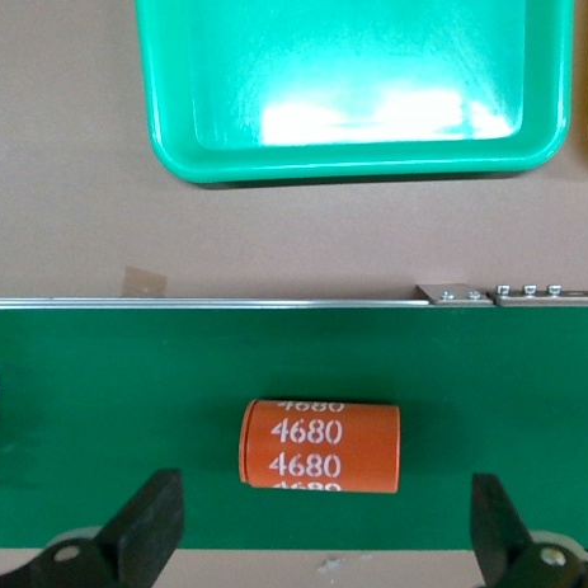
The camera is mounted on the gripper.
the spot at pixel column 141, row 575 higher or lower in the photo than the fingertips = lower
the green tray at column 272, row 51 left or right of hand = left
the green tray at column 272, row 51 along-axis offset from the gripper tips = 6.7 inches
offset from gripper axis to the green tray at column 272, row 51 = 1.8 inches left; 8.0 inches up
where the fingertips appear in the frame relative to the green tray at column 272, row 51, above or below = below
